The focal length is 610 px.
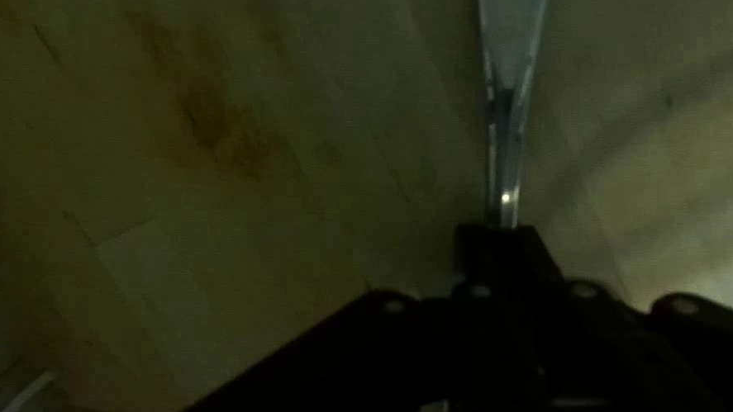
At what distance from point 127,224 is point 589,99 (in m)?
0.137

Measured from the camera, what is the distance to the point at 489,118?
163 mm

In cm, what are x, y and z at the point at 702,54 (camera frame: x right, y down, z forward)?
(8.6, -3.9, 15.3)

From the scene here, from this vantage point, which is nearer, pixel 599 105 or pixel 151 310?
pixel 599 105

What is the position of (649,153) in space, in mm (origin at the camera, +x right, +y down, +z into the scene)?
(76, -14, 161)

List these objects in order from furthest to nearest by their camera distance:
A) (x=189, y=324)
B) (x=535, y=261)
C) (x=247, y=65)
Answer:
(x=189, y=324)
(x=247, y=65)
(x=535, y=261)

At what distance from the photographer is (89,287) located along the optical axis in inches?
7.51

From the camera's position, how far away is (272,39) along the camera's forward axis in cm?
16.4

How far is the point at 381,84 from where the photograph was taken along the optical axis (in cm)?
16.4

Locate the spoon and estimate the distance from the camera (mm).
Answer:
(516, 4), 154 mm

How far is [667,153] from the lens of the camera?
16.1 centimetres

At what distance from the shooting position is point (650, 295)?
0.172 metres

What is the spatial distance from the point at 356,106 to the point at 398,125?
0.042 feet

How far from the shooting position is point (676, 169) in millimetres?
162

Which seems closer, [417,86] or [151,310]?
[417,86]

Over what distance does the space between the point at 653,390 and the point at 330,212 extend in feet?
0.345

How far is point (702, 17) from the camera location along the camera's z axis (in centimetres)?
15.0

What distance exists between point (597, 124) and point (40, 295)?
0.174m
